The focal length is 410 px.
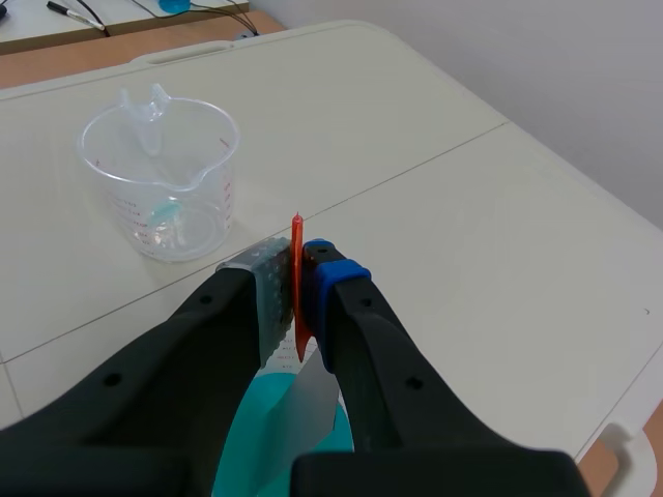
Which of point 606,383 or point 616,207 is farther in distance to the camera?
point 616,207

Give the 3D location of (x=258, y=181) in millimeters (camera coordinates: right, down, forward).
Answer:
(-71, -58, 364)

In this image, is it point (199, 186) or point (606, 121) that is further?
point (606, 121)

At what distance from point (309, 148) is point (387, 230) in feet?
0.388

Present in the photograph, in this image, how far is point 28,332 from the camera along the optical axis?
0.256m

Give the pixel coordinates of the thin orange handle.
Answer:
(297, 259)

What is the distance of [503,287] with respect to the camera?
33.8 cm

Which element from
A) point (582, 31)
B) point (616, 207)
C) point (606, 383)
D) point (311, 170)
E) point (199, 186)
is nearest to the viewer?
point (199, 186)

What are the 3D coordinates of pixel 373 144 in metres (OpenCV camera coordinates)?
(0.037, -0.105, 0.420)

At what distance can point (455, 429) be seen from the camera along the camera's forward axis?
0.182 feet

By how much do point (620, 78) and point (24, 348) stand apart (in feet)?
2.142

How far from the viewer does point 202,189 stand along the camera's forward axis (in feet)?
0.777

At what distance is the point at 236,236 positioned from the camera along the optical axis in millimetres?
326

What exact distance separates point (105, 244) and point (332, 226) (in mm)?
176

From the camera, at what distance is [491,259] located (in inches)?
13.95

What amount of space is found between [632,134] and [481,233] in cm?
30.8

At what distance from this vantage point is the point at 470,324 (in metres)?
0.313

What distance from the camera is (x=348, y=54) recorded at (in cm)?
51.4
